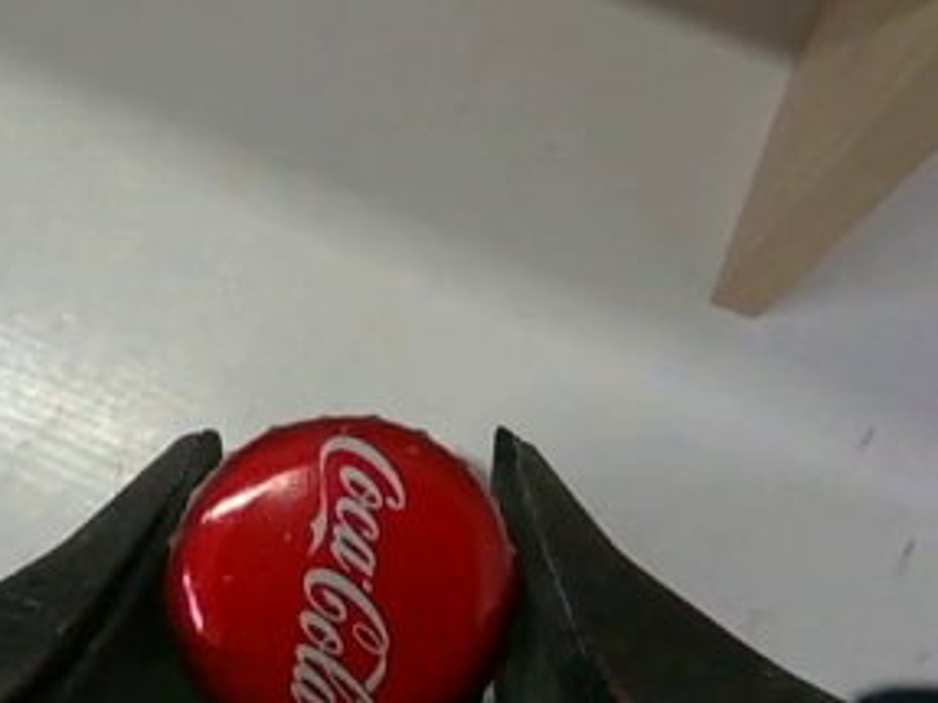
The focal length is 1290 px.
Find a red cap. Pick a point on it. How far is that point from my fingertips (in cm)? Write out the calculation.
Where the fingertips would meet: pixel (354, 467), depth ≈ 14.9 cm
Red cap: pixel (344, 567), depth ≈ 10.3 cm
Forward = object depth − fingertip depth = 10.3 − 14.9 = -4.6 cm
Right of the fingertips ≈ 0.1 cm
Down from the fingertips ≈ 0.2 cm
Total distance = √(forward² + right² + down²) = √((-4.6)² + 0.1² + 0.2²) = 4.6 cm
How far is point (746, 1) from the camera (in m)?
0.439
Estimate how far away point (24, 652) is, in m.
0.085
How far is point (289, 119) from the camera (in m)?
0.421
